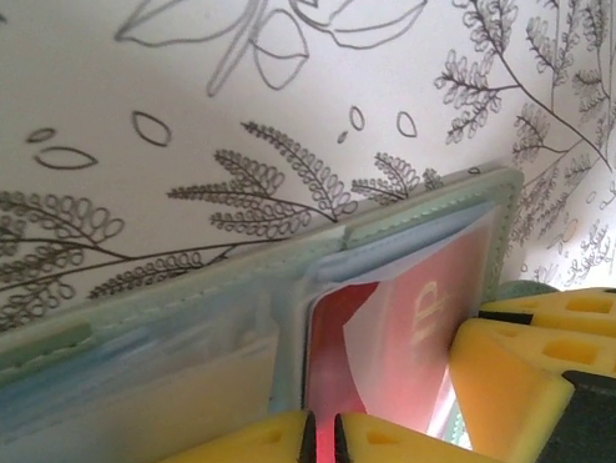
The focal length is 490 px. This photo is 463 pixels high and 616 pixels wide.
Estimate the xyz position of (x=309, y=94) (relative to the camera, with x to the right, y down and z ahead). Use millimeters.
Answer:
(0, -20, 73)

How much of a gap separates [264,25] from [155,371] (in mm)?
49

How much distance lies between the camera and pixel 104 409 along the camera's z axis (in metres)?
0.07

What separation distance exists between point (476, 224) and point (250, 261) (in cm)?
6.1

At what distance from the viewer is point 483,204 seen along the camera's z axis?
115 mm

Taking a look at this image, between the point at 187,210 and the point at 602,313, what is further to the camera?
the point at 602,313

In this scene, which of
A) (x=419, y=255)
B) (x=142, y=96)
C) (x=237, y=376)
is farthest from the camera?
(x=419, y=255)

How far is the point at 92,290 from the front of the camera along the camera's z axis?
62mm

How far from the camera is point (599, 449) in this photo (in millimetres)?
83

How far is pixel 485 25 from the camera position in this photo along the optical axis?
93mm

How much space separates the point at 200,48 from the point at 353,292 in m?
0.05

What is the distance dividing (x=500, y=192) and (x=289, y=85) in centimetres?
7.2

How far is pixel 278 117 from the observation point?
71mm

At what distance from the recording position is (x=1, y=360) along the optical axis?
0.06m

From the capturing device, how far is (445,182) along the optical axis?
10.5 cm

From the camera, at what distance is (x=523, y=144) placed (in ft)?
0.39

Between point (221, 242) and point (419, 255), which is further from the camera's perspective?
point (419, 255)

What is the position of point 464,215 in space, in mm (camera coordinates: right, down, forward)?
(35, -4, 110)

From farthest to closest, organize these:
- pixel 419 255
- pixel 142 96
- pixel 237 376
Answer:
pixel 419 255
pixel 237 376
pixel 142 96

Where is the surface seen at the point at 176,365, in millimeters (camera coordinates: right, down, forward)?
(-19, 20, 70)

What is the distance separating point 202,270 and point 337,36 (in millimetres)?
39

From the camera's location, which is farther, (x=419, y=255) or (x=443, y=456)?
(x=419, y=255)

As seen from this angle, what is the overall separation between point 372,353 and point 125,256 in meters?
0.06
